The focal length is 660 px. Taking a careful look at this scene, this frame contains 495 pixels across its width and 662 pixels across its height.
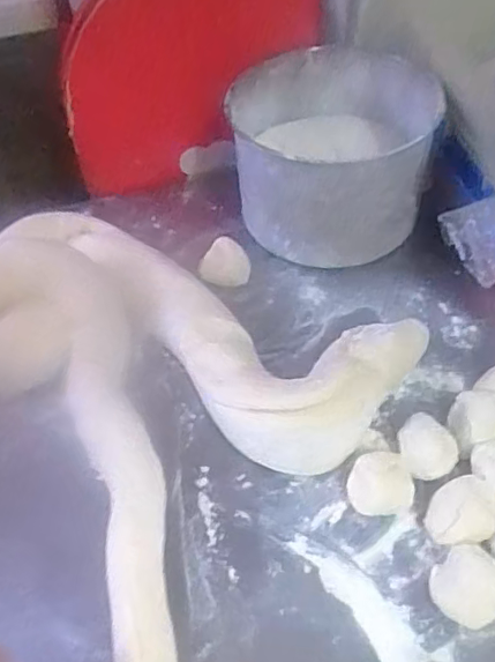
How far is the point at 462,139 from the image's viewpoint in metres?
0.603

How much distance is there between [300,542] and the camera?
519mm

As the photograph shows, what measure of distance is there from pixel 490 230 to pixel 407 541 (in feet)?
0.833

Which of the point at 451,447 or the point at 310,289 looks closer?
the point at 451,447

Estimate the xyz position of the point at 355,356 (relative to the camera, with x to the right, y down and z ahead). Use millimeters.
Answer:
(93, 22, 569)

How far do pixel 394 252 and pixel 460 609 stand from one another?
357mm

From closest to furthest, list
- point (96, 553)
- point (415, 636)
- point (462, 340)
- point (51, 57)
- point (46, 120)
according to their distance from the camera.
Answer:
point (415, 636), point (96, 553), point (462, 340), point (51, 57), point (46, 120)

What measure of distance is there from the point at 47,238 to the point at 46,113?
23.98 inches

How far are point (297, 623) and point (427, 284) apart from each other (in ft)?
1.172

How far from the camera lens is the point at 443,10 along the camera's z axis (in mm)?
802

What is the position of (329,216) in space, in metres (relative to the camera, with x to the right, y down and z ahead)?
(0.079, -0.110, 0.644)

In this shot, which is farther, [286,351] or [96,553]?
[286,351]

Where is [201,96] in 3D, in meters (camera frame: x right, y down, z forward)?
(-0.065, -0.330, 0.950)

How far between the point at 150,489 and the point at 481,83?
1.690 ft

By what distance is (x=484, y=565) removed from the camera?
47.2 cm

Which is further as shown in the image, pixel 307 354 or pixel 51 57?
pixel 51 57

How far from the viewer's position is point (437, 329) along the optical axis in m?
0.643

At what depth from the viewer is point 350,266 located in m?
0.697

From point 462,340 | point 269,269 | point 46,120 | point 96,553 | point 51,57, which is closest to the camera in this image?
point 96,553

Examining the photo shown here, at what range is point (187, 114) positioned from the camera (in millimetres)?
984

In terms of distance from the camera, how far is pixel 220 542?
52.5 centimetres

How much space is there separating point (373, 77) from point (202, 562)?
1.675 feet

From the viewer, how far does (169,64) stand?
93.6 centimetres
